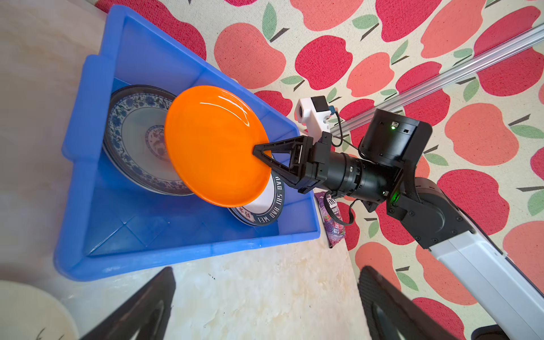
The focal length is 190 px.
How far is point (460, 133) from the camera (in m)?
0.61
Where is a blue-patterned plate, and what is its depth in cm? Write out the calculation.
Pixel: (135, 146)
Edge pixels: (132, 85), (151, 190)
Span in pixels = sqrt((151 - 132)^2 + (190 - 85)^2) = 107 px
Actual span: about 13.2 cm
Distance = focal length * actual span / span in pixels = 190 * 13.2 / 107 = 23.4 cm
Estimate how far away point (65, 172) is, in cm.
19.7
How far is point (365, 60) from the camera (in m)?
0.53
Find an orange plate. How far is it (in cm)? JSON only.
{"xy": [214, 130], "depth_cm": 26.0}
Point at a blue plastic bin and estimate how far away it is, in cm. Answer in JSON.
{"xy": [129, 228], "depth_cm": 21.9}
